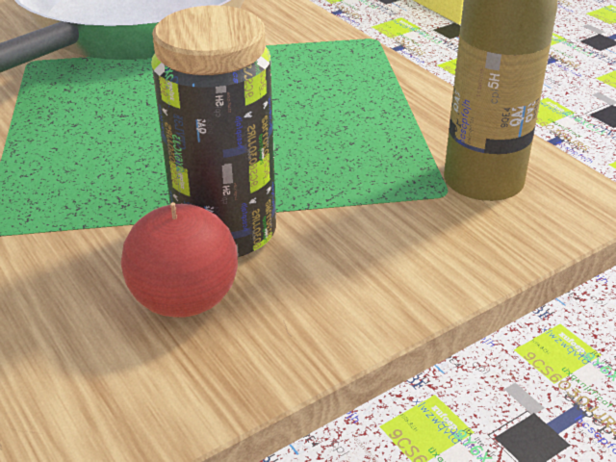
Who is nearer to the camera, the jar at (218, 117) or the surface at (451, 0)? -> The jar at (218, 117) is closer to the camera.
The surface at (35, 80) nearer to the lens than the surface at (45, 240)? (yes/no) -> No.
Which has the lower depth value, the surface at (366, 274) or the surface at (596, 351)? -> The surface at (366, 274) is closer.
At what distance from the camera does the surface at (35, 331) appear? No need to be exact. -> Somewhere near 511 millimetres.
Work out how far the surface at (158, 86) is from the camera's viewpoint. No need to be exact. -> That's 494 millimetres.
